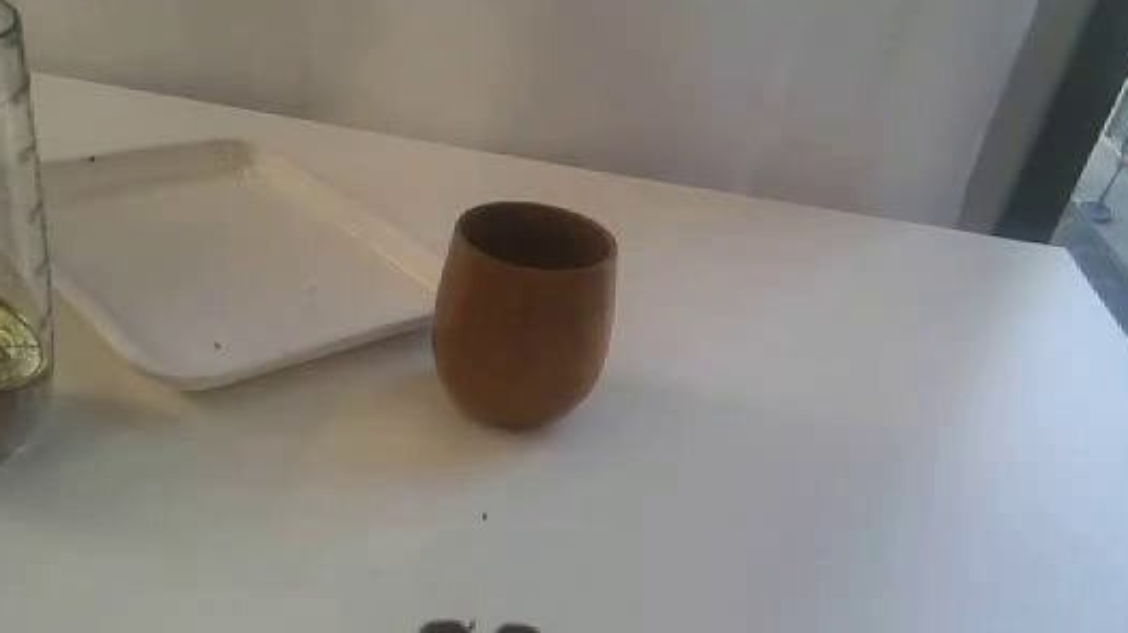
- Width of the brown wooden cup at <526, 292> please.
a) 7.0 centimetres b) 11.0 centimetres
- a)
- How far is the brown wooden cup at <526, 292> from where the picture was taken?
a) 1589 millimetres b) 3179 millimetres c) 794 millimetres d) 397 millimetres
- d)
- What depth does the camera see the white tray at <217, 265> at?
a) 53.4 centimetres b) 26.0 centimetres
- a)
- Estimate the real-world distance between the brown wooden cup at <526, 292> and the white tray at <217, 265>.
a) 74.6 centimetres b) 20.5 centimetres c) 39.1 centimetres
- b)
